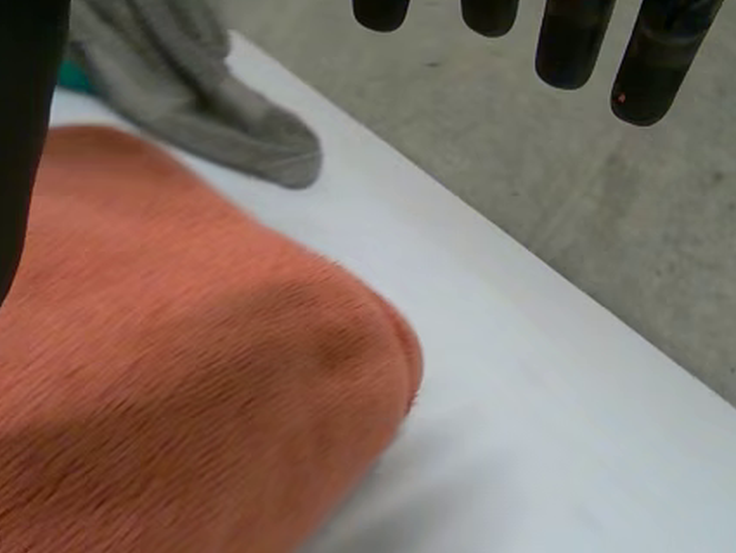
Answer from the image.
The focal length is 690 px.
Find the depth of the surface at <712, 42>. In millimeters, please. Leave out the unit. 588
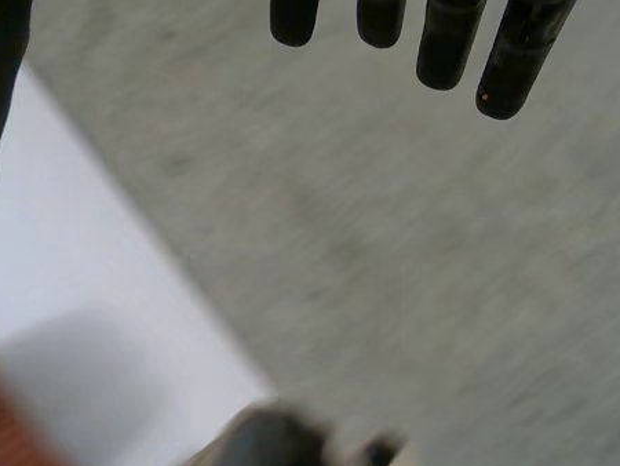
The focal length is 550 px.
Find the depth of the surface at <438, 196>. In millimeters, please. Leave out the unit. 553
